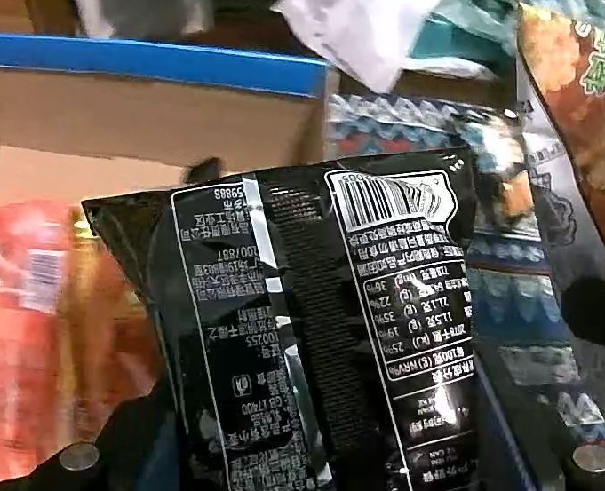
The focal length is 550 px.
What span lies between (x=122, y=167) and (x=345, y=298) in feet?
0.908

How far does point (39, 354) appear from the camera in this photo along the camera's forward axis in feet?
0.776

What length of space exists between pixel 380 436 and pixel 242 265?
4.3cm

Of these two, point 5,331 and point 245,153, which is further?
point 245,153

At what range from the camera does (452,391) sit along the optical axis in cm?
10.5

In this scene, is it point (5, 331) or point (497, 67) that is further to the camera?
point (497, 67)

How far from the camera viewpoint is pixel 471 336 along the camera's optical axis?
109 millimetres

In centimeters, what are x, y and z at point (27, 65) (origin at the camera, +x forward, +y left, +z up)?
(26.3, 15.4, 9.7)

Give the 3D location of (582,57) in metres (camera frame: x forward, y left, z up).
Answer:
(0.113, -0.067, 0.045)

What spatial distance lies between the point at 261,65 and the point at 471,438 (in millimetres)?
208

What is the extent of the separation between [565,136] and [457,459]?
0.083m

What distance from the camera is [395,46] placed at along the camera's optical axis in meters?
0.459

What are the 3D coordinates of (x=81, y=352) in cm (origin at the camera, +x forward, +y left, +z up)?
(24.1, 10.5, -5.2)

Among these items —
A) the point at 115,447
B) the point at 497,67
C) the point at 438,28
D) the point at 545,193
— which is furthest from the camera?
the point at 497,67

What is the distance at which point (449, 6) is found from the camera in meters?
0.436

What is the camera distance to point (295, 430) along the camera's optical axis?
0.100m

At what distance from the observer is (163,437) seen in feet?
0.291

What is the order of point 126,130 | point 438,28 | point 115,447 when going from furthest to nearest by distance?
point 438,28 > point 126,130 > point 115,447

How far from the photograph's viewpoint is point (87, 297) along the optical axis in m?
0.248

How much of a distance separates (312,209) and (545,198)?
0.069 meters

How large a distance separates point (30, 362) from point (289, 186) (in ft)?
0.622

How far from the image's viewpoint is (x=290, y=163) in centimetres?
33.6
